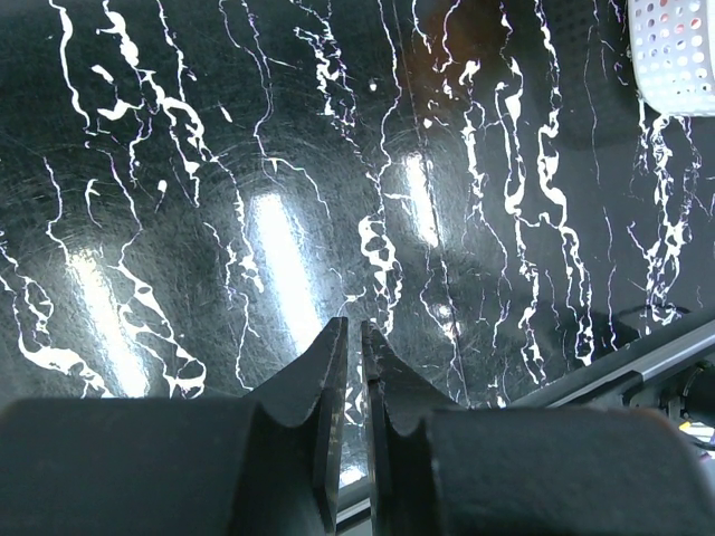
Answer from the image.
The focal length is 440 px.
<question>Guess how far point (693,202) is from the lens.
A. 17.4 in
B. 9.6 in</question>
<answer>A.</answer>
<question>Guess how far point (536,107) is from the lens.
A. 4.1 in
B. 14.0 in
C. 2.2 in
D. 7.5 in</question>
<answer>B.</answer>
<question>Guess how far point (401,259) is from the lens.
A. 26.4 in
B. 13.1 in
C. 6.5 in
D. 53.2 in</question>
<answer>B.</answer>
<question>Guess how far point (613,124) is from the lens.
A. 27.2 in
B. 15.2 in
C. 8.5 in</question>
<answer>B.</answer>
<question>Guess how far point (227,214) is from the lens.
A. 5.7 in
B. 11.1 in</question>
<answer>B.</answer>
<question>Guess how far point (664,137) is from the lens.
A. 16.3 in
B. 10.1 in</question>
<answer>A.</answer>
